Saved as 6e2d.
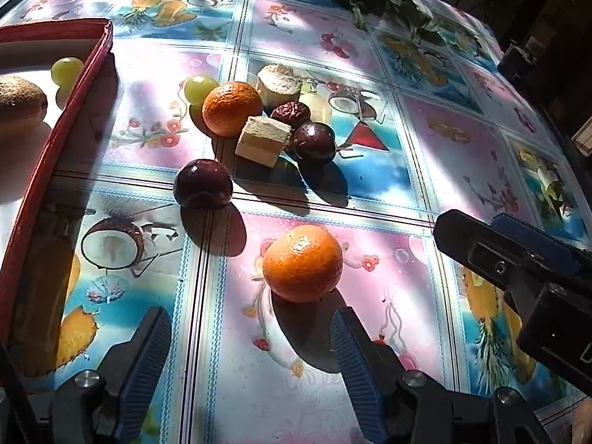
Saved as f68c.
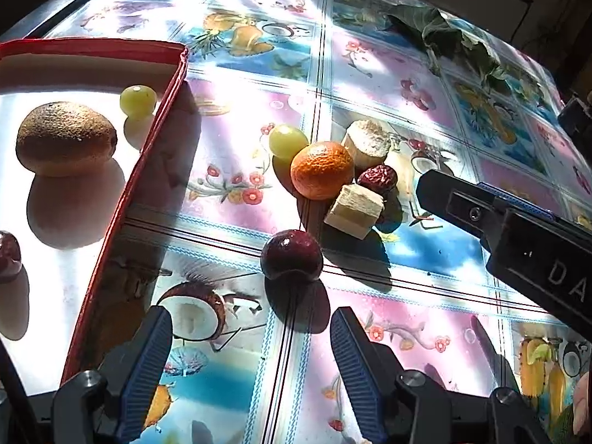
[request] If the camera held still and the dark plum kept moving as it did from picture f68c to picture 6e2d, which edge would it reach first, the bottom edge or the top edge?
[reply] the top edge
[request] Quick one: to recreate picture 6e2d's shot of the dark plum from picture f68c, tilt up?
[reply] no
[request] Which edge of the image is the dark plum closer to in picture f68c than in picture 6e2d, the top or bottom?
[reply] bottom
